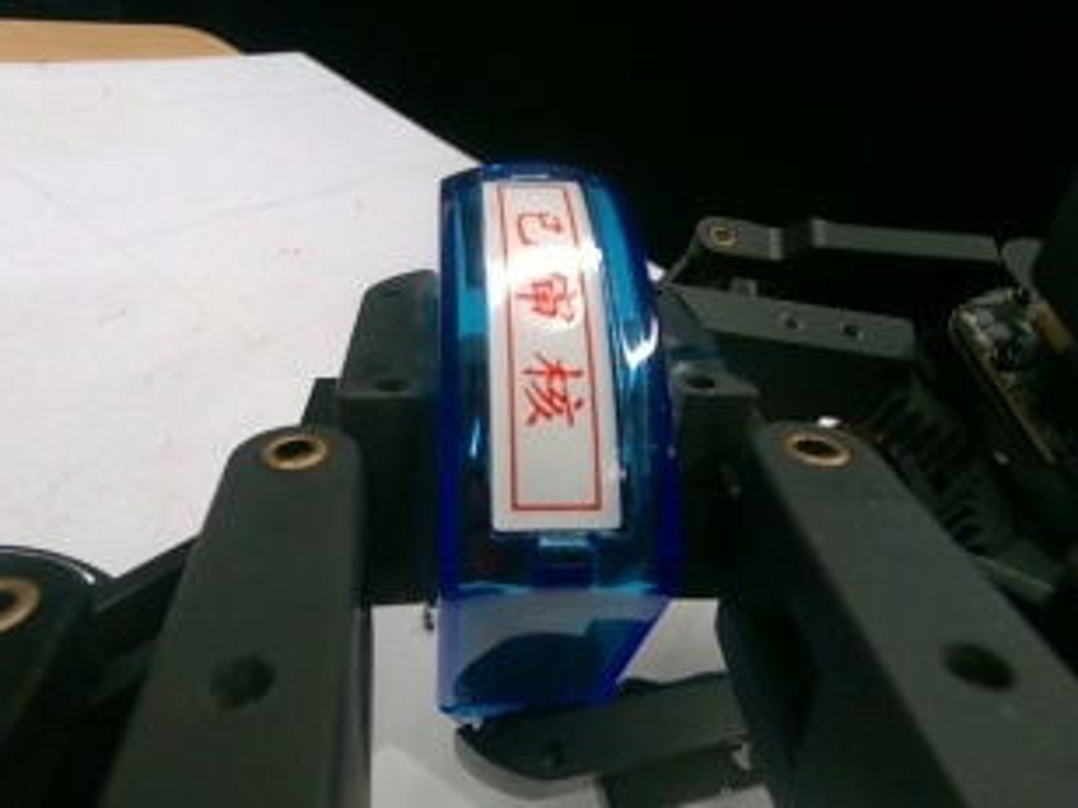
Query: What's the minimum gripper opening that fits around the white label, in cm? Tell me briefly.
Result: 1.2 cm, roughly.
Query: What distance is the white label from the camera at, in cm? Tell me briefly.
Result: 7.9 cm, roughly.
